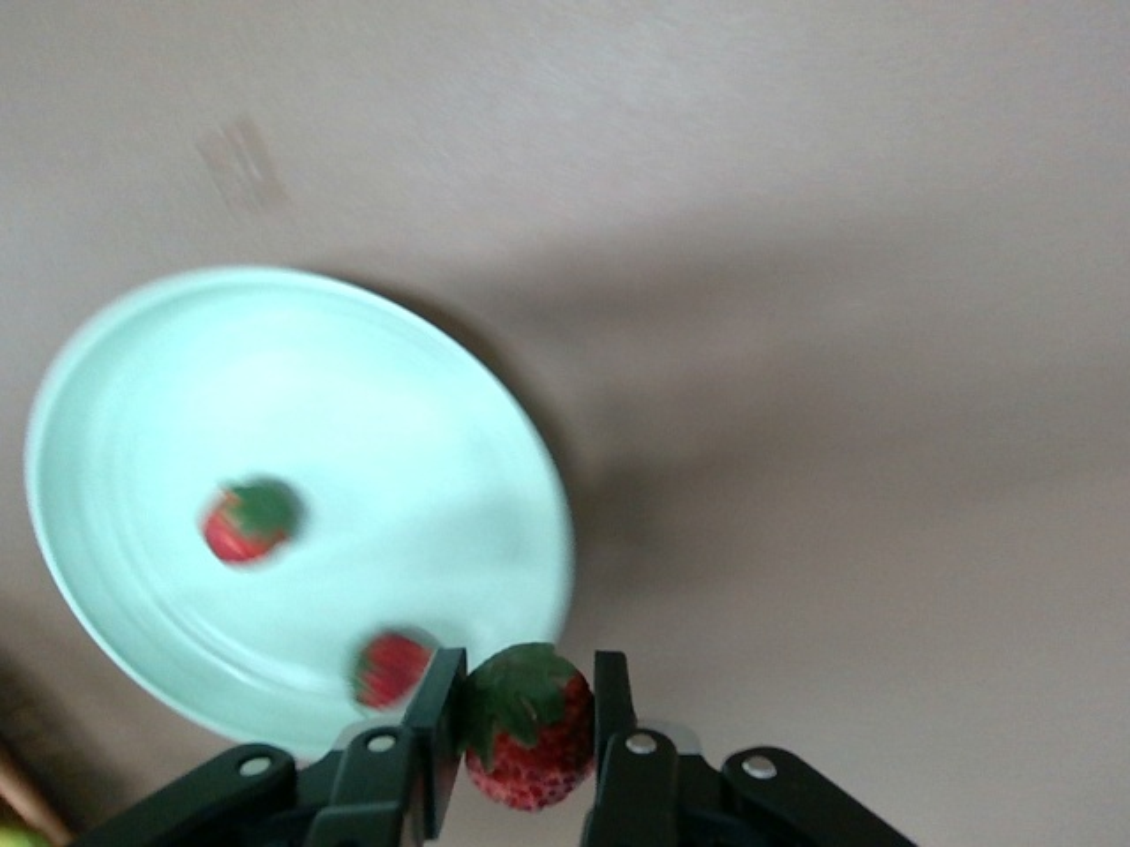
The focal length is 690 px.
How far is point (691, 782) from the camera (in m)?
0.113
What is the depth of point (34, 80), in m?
0.225
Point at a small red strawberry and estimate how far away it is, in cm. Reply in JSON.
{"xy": [527, 747], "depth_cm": 13.3}
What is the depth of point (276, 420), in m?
0.255
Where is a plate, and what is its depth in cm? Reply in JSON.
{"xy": [212, 380], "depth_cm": 25.0}
